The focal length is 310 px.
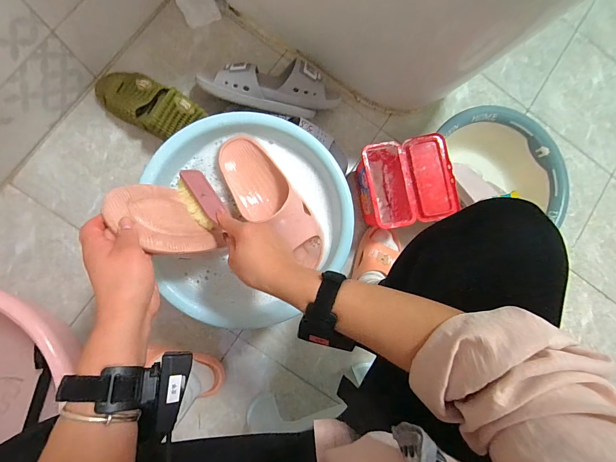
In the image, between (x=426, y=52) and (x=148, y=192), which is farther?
(x=426, y=52)

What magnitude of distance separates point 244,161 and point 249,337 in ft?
1.31

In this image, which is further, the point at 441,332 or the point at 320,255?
the point at 320,255

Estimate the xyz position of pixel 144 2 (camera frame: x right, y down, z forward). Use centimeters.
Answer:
(-37.5, -52.4, 71.2)

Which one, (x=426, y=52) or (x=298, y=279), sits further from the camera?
(x=426, y=52)

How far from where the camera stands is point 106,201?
0.36 metres

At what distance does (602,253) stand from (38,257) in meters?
1.50

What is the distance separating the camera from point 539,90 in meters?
0.95

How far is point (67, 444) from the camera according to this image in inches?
9.61

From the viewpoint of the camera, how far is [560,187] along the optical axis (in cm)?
76.9

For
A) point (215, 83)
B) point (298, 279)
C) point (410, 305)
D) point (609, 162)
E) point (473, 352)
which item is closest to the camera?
point (473, 352)

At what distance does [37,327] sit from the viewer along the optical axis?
1.657ft

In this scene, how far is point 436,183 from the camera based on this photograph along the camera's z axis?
674 millimetres

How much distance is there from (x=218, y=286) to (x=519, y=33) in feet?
2.29

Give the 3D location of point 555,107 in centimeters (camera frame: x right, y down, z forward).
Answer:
(76.8, -38.2, 96.0)

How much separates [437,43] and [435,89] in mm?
102

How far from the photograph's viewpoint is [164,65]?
0.74m

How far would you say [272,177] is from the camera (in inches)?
21.25

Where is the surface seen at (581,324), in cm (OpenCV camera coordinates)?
(75.4, 25.9, 85.4)

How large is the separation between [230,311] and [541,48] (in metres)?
1.22

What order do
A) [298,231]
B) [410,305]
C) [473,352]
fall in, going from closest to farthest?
[473,352] → [410,305] → [298,231]

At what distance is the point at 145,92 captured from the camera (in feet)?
2.17

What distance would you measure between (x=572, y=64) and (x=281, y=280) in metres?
1.25
